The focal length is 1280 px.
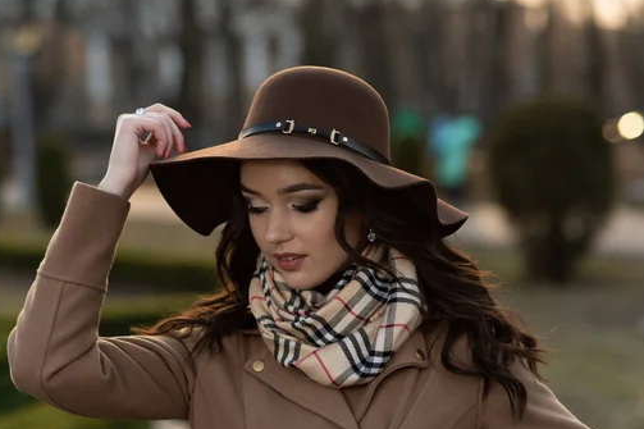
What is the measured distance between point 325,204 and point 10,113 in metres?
45.0

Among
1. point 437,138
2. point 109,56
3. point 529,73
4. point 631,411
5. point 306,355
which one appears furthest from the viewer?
point 109,56

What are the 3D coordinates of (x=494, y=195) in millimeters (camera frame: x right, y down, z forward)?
(1672, -186, 12426)

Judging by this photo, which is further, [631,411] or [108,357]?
[631,411]

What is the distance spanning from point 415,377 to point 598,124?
10.3 meters

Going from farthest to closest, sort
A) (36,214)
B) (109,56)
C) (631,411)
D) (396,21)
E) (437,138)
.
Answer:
(109,56) → (396,21) → (36,214) → (437,138) → (631,411)

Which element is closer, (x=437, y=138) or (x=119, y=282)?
(x=119, y=282)

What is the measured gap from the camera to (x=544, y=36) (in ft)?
104

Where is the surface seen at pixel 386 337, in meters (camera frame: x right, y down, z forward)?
(0.10, 0.19, 2.02)

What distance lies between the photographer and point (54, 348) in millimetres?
1988

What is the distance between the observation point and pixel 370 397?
2.04 meters

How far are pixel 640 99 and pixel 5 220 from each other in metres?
25.3

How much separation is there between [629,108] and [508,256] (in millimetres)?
27775

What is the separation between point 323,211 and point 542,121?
10202 millimetres

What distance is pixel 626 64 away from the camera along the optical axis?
1552 inches

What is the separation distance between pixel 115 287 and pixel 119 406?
11.4 m

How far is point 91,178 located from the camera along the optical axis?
33.6 meters

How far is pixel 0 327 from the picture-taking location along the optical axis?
8.16 m

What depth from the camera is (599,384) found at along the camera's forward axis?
752cm

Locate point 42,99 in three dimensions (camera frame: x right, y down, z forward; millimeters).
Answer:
(-8136, -3359, 37341)

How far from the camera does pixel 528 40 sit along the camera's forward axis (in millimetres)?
37714

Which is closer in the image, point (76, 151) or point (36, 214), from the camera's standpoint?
point (36, 214)

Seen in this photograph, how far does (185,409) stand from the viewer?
219 cm
